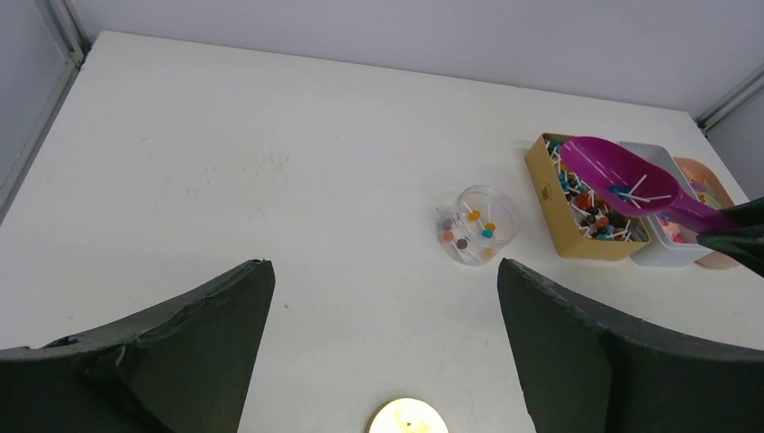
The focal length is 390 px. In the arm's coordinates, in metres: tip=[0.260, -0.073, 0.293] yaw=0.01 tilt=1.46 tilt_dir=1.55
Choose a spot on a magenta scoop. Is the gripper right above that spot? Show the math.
Magenta scoop: pixel (635, 185)
Spot straight below the gripper: (319, 393)
Offset right in the image ≈ 0.301 m
Offset up in the image ≈ 0.192 m
Image right, in the arm's axes = (cos(yaw), sin(yaw)) = (cos(0.01), sin(0.01)) = (1.000, 0.010)
Image up, in the arm's axes = (-sin(yaw), cos(yaw)) = (-0.010, 1.000)
Move = offset right * image right + offset up * image up = 0.301 * (1.000, 0.010) + 0.192 * (-0.010, 1.000) = (0.299, 0.195) m
New position = tip + move = (0.260, -0.073) + (0.299, 0.195) = (0.559, 0.122) m
Length of the move = sqrt(0.299^2 + 0.195^2) = 0.357 m
Lined up (within 0.02 m)? 0.357 >= 0.02, so no
